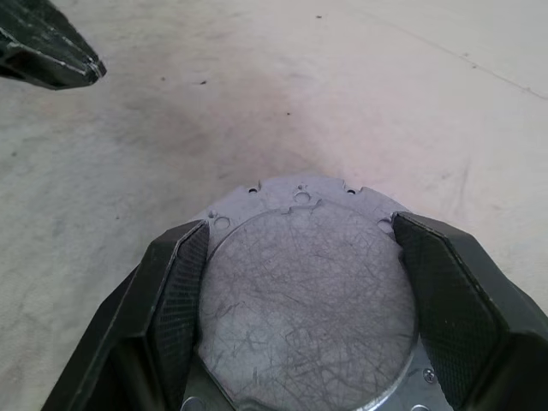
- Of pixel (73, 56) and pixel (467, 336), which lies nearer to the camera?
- Pixel (467, 336)
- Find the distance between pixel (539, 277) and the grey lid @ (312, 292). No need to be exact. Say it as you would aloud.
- Two inches
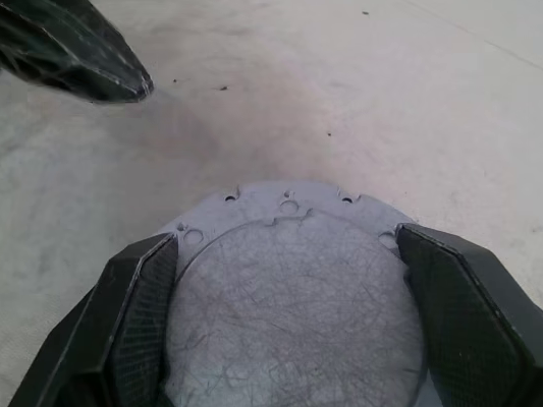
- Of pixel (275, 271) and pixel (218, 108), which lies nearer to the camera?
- Pixel (275, 271)
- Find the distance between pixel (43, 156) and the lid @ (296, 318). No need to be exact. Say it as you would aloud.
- Four inches
